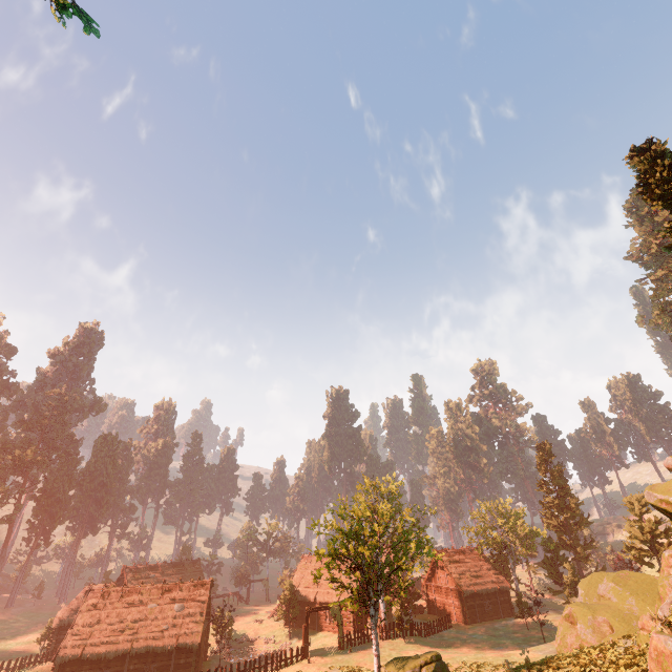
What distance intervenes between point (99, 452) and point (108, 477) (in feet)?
20.6

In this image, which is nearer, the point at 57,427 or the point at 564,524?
the point at 564,524

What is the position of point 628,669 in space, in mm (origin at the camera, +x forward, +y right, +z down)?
(12500, 10879, 12402)

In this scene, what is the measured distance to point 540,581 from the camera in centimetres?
6638

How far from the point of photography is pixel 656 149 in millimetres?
20188

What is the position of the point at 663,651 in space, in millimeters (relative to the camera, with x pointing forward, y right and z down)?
(8352, 8130, 7843)

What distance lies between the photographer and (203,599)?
36344 millimetres

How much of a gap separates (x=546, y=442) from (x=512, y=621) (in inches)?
1141

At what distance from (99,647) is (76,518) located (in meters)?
49.3

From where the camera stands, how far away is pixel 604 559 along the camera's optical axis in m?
65.4

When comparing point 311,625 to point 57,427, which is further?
point 57,427

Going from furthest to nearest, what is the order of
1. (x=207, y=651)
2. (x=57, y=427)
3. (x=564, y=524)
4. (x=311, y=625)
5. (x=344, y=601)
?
1. (x=57, y=427)
2. (x=564, y=524)
3. (x=311, y=625)
4. (x=207, y=651)
5. (x=344, y=601)

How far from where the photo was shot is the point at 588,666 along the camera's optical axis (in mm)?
15383

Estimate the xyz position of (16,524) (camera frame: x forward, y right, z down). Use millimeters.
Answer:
(69750, -66371, 39125)

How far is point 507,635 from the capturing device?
124 ft

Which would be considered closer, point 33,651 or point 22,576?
point 33,651

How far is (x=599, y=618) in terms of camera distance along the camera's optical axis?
2105cm

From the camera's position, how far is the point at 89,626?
108ft

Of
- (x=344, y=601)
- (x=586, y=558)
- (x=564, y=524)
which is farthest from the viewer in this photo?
(x=564, y=524)

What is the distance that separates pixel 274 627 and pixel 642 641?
1897 inches

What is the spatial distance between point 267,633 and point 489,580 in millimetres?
31401

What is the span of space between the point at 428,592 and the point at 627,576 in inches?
1364

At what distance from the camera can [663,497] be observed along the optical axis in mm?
15648
